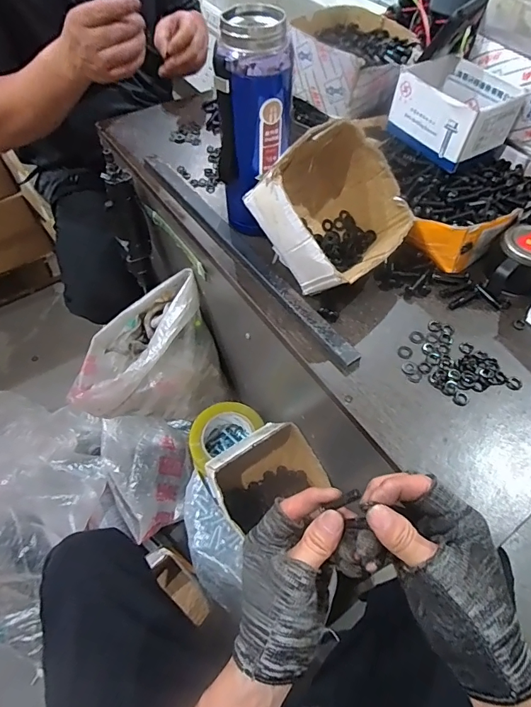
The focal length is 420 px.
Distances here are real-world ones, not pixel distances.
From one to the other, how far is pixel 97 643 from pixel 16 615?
1.359 ft

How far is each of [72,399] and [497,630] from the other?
2.106ft

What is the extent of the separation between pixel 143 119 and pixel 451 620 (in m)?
0.783

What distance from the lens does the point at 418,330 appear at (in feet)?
1.494

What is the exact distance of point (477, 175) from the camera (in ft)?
1.542

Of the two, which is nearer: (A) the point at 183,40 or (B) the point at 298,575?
(B) the point at 298,575

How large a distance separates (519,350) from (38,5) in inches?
37.18

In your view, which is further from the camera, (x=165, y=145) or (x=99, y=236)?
(x=99, y=236)

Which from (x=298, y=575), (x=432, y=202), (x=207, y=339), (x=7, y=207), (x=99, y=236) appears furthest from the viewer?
(x=7, y=207)

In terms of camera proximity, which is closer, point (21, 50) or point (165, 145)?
point (165, 145)

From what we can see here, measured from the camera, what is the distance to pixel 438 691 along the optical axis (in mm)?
429

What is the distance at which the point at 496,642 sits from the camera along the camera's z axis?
26.2cm

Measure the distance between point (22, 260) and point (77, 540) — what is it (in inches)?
36.82

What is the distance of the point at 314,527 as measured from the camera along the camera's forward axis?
33.6 centimetres

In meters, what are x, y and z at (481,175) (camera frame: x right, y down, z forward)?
(0.246, -0.202, 0.469)

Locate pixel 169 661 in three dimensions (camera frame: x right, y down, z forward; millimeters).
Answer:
(-111, 359, 501)

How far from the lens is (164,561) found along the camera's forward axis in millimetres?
871

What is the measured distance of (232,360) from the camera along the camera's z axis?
27.99 inches

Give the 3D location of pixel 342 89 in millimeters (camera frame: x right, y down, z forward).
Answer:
(103, -352, 551)

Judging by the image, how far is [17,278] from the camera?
4.048 feet

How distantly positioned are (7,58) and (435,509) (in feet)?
3.103

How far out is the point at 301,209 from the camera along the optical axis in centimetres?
48.9

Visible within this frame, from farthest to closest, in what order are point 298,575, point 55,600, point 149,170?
point 149,170 → point 55,600 → point 298,575
